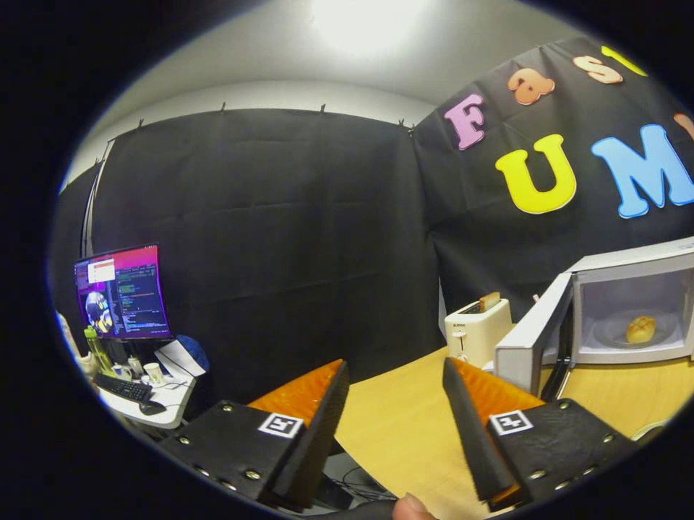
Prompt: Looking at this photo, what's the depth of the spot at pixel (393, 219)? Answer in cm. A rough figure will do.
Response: approximately 100cm

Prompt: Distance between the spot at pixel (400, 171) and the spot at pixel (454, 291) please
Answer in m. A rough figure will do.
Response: approximately 0.71m

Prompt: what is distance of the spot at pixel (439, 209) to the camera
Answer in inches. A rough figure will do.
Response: approximately 39in

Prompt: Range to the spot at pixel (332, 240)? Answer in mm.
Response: approximately 907mm

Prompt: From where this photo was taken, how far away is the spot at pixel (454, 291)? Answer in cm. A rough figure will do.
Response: approximately 96cm

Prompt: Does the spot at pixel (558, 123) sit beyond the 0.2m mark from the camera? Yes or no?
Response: yes

